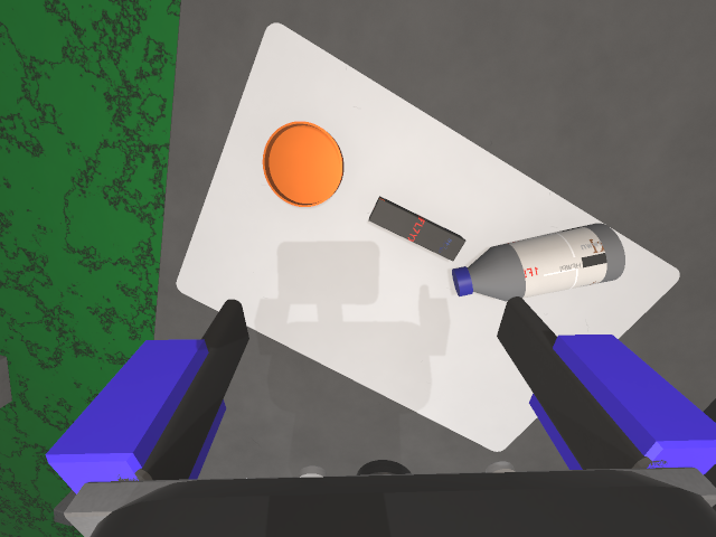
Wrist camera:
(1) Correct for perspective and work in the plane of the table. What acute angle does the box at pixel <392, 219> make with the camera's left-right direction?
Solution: 25 deg.
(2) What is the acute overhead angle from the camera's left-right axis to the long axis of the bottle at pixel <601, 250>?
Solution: 15 deg.
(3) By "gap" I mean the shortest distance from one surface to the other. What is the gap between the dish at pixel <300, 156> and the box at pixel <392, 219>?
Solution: 4.3cm.
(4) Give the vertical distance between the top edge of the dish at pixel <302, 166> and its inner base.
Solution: 1.2cm.
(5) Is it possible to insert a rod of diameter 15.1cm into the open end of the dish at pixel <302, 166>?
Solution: No.
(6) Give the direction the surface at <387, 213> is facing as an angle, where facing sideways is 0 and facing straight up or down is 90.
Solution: 90 deg.
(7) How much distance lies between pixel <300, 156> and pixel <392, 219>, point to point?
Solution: 11.7cm.
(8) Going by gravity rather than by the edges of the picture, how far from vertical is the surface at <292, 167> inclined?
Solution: 90 deg.
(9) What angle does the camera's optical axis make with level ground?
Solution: 71 deg.
